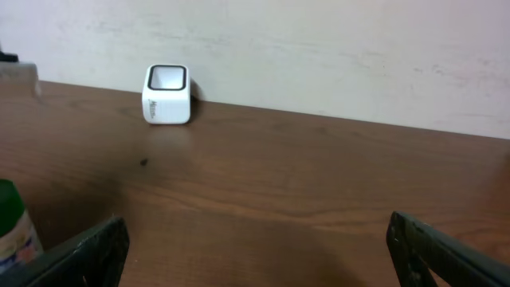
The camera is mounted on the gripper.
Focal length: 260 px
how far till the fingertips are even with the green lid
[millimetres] 80 mm
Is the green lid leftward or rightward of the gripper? left
